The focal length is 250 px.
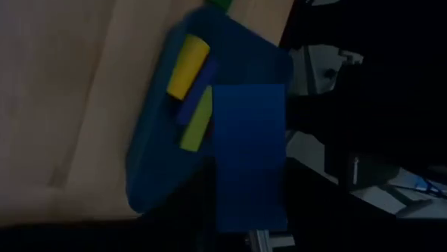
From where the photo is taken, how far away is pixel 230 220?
95 millimetres

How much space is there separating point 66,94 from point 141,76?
66 millimetres

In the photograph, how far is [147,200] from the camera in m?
0.244

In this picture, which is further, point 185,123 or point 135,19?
point 185,123

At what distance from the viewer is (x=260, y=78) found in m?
0.295

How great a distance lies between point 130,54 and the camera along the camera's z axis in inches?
9.16

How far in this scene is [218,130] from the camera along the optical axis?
9.2 centimetres

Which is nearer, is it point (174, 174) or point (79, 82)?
point (79, 82)

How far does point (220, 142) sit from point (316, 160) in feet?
5.057

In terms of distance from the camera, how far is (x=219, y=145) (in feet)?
0.304

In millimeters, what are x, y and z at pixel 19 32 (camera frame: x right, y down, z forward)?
(-156, -72, 190)

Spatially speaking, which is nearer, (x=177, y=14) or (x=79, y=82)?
(x=79, y=82)

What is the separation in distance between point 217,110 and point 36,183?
0.222 m

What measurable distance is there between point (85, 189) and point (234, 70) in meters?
0.204

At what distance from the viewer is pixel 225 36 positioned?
0.263 m

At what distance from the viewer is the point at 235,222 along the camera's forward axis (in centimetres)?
9.6

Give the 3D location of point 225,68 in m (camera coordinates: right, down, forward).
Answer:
(0.003, -0.065, 0.282)

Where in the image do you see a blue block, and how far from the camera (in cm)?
(245, 153), 9.2 cm
